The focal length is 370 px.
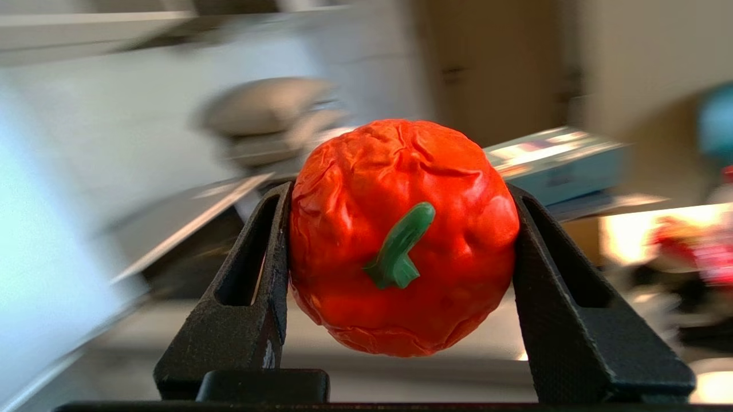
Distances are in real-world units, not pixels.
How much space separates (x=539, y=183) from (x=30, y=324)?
75.3 cm

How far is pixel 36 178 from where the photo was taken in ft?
1.349

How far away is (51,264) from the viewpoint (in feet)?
1.346

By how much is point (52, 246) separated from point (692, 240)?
88.5 centimetres

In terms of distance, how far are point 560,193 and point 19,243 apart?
0.800 metres

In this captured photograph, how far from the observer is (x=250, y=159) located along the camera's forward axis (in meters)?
1.578

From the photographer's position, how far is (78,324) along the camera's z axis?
0.426m

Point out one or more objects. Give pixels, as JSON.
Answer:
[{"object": "wrinkled red-orange tomato", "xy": [401, 234]}]

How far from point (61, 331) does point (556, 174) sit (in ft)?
2.522

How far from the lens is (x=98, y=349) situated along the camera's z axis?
43.3 centimetres

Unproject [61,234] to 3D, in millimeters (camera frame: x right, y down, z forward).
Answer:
(-351, 33, 425)

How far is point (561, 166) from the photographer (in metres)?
0.681

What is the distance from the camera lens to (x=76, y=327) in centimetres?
42.4

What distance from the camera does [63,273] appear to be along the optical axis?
42.0 centimetres

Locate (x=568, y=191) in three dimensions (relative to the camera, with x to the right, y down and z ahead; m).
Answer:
(0.385, -0.027, 0.704)
